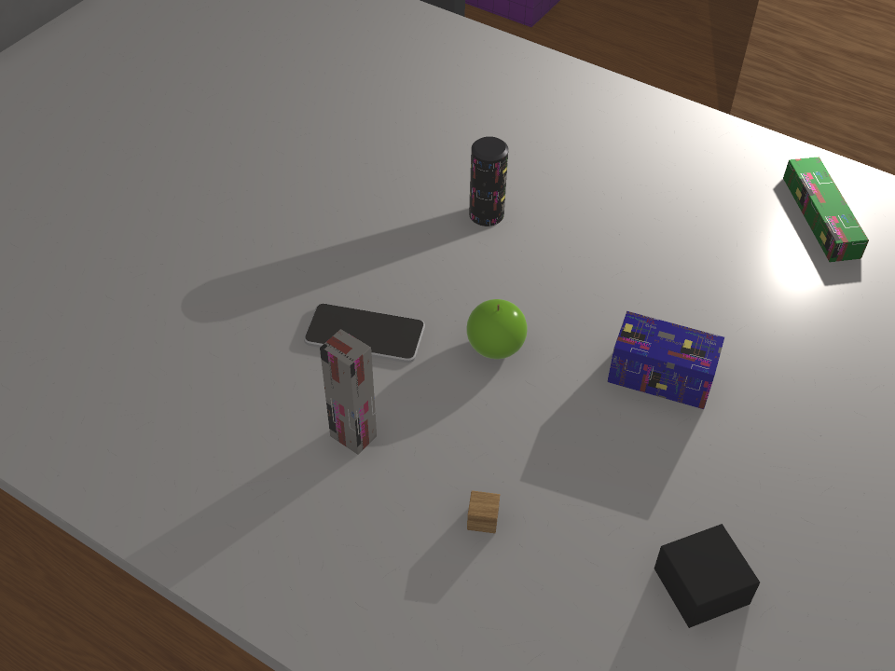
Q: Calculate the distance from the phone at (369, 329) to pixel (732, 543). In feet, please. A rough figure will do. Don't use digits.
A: Two feet
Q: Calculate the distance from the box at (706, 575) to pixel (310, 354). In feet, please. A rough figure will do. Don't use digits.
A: Two feet
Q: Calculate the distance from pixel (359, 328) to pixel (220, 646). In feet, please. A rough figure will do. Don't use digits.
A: Three feet
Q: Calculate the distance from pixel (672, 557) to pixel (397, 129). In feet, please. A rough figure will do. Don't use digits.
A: Three feet
